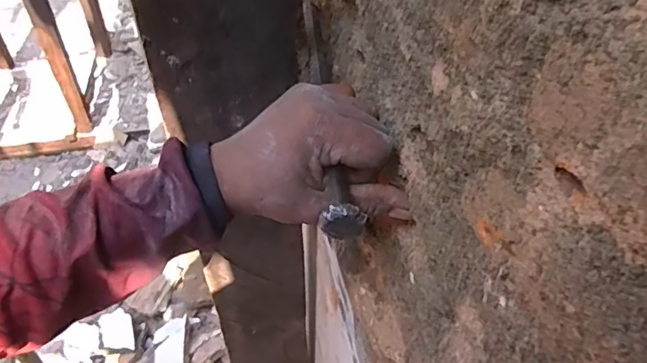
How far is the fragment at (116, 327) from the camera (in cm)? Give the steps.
Opposite edges: (118, 307), (118, 350)
Actual size ≈ 12.5 cm
Size in pixels = 350 - 307 = 43 px
Focal length ≈ 520 px
Depth = focal length * actual size / size in pixels = 520 * 12.5 / 43 = 151.2 cm
